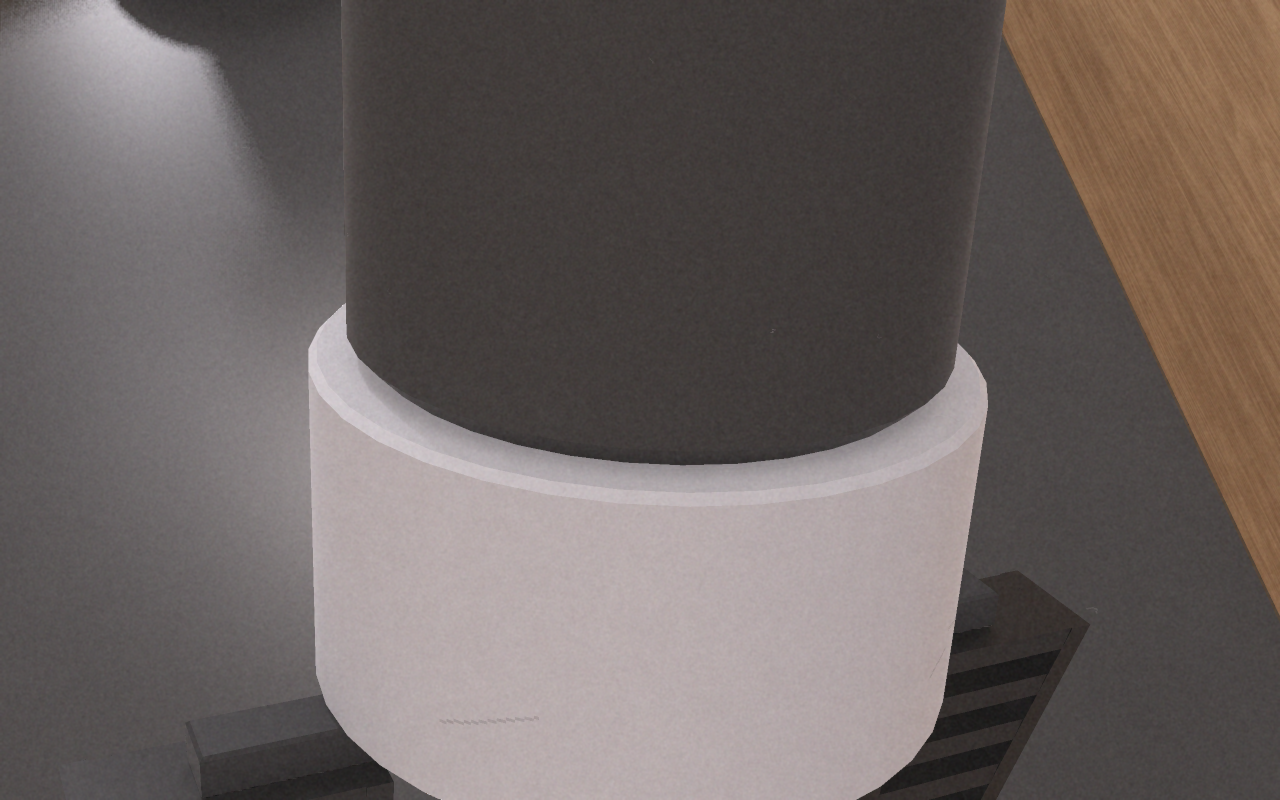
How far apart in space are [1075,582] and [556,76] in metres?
0.328

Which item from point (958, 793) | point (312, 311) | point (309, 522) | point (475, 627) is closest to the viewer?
point (475, 627)

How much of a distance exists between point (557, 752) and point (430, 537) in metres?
0.028

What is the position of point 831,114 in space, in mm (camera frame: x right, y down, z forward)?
(18, -28, 155)

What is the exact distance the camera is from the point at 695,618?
6.64 inches

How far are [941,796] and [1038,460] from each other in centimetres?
22.8

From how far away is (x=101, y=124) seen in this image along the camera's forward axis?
543 mm

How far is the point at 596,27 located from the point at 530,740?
3.03 inches

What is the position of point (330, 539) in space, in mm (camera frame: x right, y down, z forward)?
(-36, 16, 189)

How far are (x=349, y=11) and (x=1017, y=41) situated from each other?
104.5cm

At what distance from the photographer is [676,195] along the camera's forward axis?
0.155 meters

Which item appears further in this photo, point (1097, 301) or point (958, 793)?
point (1097, 301)

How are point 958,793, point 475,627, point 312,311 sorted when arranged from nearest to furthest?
point 475,627 < point 958,793 < point 312,311

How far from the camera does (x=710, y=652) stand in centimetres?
17.1

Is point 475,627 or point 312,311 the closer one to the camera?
point 475,627

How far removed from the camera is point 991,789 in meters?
0.252

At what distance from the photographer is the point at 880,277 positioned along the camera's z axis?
166mm

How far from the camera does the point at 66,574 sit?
443mm

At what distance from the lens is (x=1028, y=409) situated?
0.477m

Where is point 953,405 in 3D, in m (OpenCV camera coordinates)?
(0.037, 0.001, 0.189)

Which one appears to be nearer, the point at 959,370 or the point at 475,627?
the point at 475,627

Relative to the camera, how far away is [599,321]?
6.34 inches
